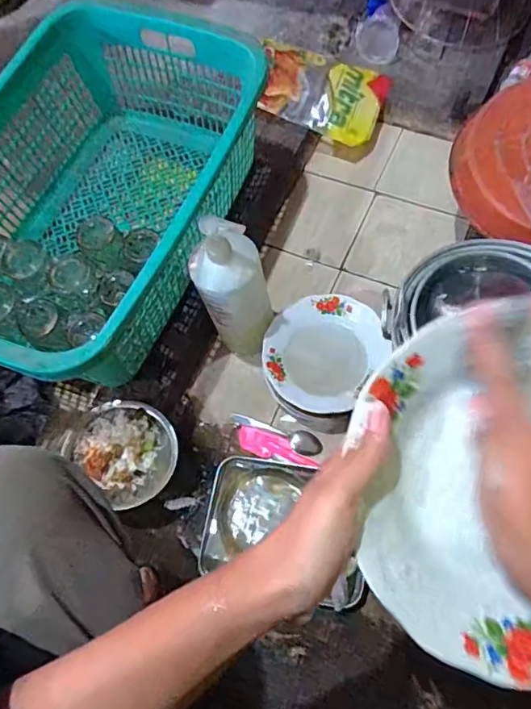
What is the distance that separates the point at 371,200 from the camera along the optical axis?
3.424ft

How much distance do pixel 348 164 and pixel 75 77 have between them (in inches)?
21.64

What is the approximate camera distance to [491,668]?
28.1cm

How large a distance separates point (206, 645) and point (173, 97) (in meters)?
0.953

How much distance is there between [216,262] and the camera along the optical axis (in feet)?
2.371

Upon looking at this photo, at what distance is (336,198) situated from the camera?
3.449 feet

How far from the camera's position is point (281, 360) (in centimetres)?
85.5

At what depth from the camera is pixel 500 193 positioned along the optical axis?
2.550 ft

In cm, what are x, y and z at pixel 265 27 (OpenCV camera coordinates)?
(0.1, -76.0, 119.2)

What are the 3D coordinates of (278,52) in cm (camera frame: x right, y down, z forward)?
(2.5, -60.8, 103.3)

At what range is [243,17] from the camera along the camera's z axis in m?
1.221

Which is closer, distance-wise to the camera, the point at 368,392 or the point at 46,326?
the point at 368,392

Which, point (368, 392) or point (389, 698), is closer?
point (368, 392)

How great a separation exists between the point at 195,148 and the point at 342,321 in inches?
17.42

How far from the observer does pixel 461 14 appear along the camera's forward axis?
106.5 cm

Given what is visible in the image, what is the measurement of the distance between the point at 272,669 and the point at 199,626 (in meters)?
0.484

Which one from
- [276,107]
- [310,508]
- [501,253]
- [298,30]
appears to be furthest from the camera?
[298,30]

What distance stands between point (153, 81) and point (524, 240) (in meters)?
0.707

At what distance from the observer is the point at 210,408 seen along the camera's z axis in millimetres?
914

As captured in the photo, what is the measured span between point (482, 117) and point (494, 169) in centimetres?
10.3

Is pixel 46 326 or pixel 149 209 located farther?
pixel 149 209

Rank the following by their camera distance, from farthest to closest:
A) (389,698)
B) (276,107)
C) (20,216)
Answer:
(276,107)
(20,216)
(389,698)

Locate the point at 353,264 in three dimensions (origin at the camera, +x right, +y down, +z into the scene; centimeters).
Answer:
(17.0, -17.4, 99.2)
